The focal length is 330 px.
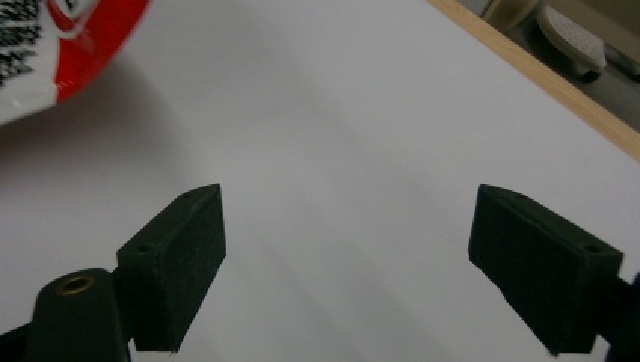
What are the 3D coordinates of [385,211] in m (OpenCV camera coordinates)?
(0.046, 0.022, 0.229)

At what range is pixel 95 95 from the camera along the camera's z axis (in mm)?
231

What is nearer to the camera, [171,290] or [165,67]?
[171,290]

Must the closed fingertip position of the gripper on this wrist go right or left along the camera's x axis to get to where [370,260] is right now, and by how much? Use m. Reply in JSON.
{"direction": "right", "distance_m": 0.024}

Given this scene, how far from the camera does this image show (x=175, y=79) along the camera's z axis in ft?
0.832

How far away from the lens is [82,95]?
0.750 feet

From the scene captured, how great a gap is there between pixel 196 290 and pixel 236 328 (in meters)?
0.107

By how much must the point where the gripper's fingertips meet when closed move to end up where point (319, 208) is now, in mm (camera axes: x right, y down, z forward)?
(-9, 12, 108)

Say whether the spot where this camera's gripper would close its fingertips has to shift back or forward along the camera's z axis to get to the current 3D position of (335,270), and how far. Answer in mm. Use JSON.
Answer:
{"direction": "forward", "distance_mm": 88}

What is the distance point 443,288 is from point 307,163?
0.123m

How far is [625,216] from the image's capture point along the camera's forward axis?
272 mm

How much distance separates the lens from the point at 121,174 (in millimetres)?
205

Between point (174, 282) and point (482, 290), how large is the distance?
204 mm

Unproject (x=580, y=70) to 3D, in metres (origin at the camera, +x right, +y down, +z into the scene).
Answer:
(1.230, -0.521, 1.533)

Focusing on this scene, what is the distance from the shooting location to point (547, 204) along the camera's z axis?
0.262 metres

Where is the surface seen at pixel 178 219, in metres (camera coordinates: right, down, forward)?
(-0.032, 0.009, 0.076)

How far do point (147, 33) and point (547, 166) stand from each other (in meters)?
0.361

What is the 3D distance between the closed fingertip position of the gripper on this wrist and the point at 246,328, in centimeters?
10.6

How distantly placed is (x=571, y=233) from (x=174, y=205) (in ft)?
0.303

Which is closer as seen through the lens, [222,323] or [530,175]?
[222,323]

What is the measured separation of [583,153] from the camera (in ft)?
0.998

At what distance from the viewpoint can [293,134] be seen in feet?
0.813

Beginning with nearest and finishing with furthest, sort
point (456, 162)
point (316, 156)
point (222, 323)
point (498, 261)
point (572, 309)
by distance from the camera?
1. point (572, 309)
2. point (498, 261)
3. point (222, 323)
4. point (316, 156)
5. point (456, 162)

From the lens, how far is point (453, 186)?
0.829ft

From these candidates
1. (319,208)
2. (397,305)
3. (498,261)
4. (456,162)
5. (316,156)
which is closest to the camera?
(498,261)

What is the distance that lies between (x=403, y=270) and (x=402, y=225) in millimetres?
32

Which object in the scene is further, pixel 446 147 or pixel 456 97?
pixel 456 97
